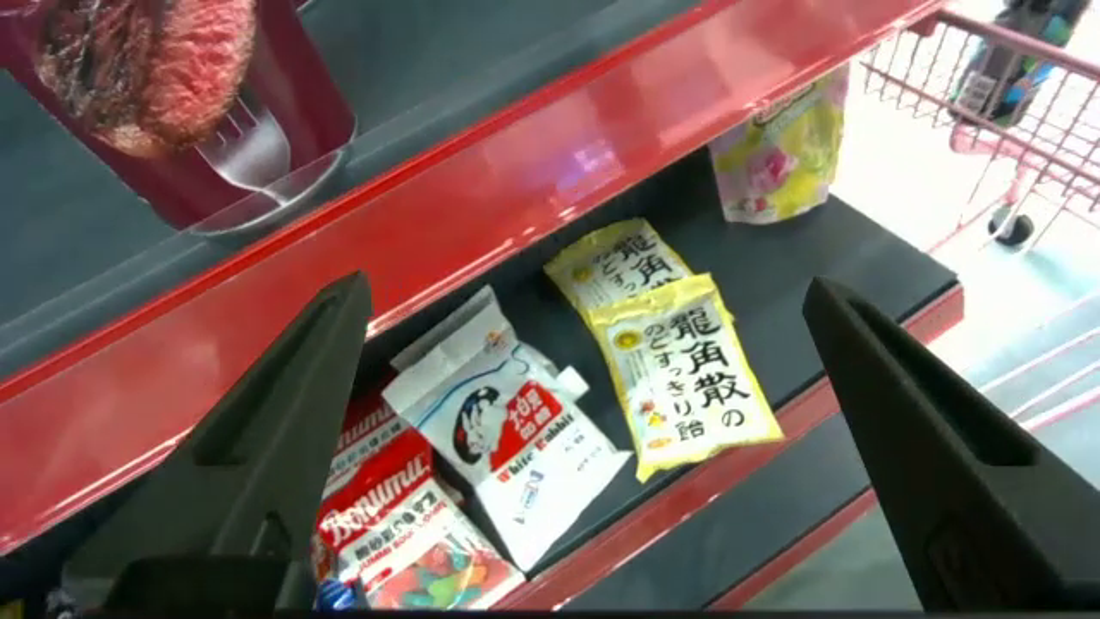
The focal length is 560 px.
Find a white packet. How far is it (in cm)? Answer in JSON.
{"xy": [478, 396], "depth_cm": 52.9}
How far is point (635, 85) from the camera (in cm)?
17.1
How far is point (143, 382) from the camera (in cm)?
15.3
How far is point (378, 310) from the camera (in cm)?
16.9
